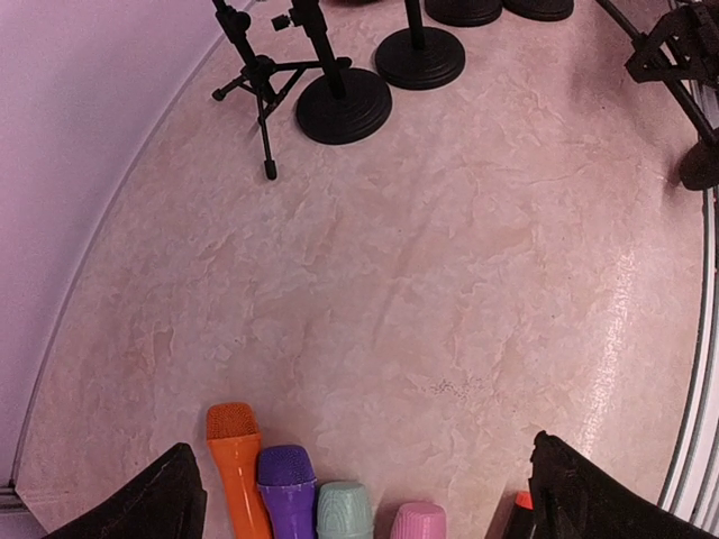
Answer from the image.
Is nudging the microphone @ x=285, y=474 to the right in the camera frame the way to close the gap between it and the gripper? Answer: Yes.
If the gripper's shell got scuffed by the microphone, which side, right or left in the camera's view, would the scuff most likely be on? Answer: Left.
